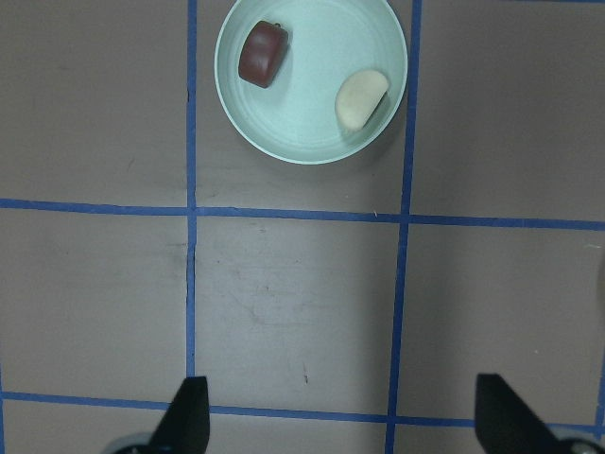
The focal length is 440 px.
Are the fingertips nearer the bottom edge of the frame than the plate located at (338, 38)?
yes
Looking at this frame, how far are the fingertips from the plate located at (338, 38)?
approx. 40.2 centimeters
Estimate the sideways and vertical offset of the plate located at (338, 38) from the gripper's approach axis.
right: 2.4 centimeters, then up: 22.7 centimeters
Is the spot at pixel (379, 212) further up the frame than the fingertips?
yes
